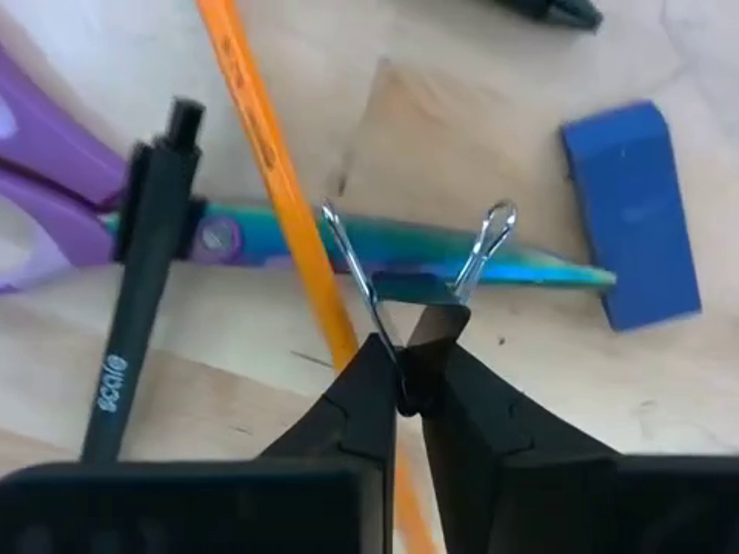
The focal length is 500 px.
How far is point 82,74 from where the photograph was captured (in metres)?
0.118

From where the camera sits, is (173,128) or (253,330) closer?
(173,128)

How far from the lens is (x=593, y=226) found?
111 mm

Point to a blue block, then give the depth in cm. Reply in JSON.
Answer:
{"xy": [635, 216], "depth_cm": 10.9}

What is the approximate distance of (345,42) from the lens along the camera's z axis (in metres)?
0.110

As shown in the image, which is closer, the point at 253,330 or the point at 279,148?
the point at 279,148

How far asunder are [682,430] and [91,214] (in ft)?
0.524

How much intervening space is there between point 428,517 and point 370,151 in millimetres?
104

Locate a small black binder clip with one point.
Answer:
(416, 327)

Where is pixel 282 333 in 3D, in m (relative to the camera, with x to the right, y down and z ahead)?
(-0.023, 0.015, 0.133)

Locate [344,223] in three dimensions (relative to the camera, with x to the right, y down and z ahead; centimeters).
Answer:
(-0.6, -1.2, 11.4)

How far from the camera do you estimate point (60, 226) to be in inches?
4.82

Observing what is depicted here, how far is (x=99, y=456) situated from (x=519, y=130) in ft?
0.453

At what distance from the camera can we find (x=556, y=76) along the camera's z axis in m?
0.108

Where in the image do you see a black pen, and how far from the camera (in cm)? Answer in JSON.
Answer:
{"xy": [142, 333], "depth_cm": 12.3}

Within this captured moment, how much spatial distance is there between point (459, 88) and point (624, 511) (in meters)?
0.095

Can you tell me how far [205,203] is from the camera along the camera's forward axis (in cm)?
11.6

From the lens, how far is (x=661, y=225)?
109mm

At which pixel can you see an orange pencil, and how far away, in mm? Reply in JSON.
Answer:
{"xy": [264, 154], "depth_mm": 108}

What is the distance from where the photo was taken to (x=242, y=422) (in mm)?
143

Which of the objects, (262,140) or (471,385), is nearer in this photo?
(471,385)
